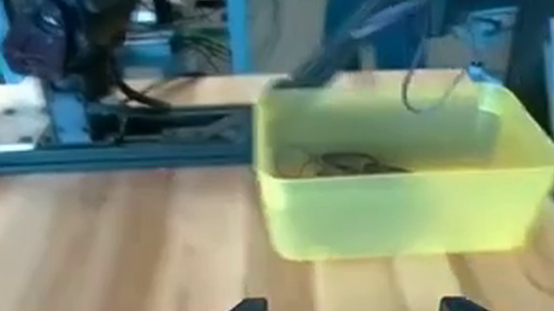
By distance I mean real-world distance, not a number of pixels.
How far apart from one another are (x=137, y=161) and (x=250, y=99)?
5.96 inches

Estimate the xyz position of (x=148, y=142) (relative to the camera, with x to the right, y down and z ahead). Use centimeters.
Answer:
(-10.3, -0.9, 49.9)

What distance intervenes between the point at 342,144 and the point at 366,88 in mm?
46

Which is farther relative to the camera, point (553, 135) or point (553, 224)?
point (553, 135)

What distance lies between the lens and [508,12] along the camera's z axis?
0.450m

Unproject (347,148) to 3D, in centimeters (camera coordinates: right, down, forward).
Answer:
(5.6, -0.5, 47.5)

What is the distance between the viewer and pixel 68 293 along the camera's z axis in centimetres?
37.0

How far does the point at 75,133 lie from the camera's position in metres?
0.490

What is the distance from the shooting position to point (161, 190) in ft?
1.529

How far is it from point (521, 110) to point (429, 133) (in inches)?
3.14

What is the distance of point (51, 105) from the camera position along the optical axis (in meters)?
0.482

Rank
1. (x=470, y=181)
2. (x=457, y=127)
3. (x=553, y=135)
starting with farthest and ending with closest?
(x=457, y=127) > (x=553, y=135) > (x=470, y=181)

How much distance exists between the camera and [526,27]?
1.472ft

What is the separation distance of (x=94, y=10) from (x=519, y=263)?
33.3 centimetres

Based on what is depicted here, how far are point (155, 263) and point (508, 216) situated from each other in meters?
0.227

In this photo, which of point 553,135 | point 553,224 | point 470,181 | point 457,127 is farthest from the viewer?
point 457,127

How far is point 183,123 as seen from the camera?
0.531 metres

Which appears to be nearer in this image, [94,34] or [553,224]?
[553,224]

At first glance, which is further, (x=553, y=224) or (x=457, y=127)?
(x=457, y=127)

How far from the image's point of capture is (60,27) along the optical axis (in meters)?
0.440

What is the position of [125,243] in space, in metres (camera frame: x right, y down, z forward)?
(-0.102, 0.060, 0.411)

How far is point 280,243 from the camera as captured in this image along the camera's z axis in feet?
1.266

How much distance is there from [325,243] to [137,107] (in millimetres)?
242
